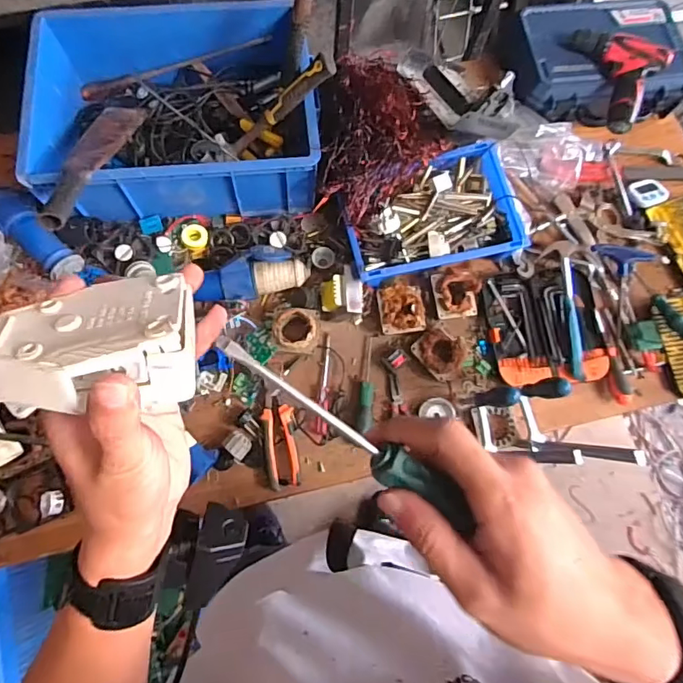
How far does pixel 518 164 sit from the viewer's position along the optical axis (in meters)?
0.991

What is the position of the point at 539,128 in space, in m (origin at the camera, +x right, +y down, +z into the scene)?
(0.401, -0.439, 0.973)

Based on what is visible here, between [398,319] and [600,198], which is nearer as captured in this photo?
[398,319]

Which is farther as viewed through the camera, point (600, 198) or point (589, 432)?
point (589, 432)

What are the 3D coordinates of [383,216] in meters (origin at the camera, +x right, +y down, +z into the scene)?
(0.074, -0.231, 0.861)

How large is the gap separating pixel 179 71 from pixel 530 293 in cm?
85.1

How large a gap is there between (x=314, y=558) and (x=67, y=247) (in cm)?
66.2

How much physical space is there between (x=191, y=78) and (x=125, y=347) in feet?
3.240

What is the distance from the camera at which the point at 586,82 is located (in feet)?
3.219

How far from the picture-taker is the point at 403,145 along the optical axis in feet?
2.664

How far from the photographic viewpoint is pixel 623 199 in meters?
1.009

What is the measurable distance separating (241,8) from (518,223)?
66.3cm

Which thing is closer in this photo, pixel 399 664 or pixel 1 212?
pixel 399 664

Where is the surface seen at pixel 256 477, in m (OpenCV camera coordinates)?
(-0.145, 0.222, 0.852)

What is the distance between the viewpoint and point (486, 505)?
0.225 m

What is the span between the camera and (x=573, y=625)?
23.0cm

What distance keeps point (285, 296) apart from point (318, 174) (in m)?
0.237

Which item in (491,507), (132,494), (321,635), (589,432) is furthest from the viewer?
(589,432)

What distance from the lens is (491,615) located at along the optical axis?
229 mm

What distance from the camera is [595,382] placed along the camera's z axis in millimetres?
946

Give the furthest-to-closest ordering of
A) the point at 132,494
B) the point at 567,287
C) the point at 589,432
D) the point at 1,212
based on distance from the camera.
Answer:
the point at 589,432, the point at 567,287, the point at 1,212, the point at 132,494

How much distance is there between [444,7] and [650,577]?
1574 millimetres

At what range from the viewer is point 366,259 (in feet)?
2.825
